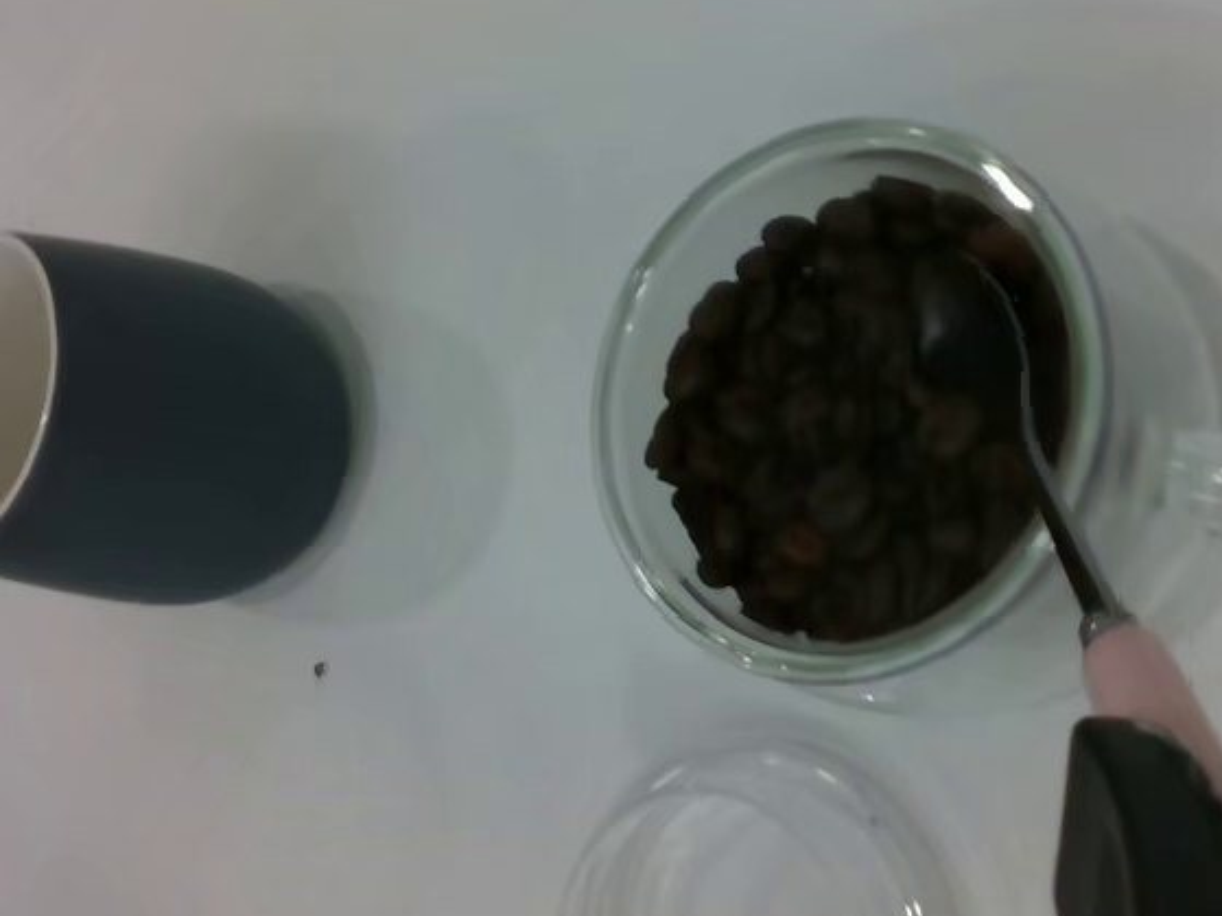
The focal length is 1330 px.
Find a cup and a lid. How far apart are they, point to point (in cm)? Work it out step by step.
Cup: at (178, 409), depth ~ 32.0 cm
Lid: at (755, 851), depth ~ 29.0 cm
Gap in the image plane ~ 16.7 cm
Depth gap = 32.0 - 29.0 = 3.0 cm
Total distance = sqrt(gap in the image plane**2 + depth gap**2) = sqrt(16.7**2 + 3.0**2) = 17.0 cm
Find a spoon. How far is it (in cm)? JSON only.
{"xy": [973, 353], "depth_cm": 20.9}
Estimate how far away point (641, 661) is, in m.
0.312
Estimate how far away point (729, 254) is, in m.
0.228
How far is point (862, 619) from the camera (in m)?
0.208
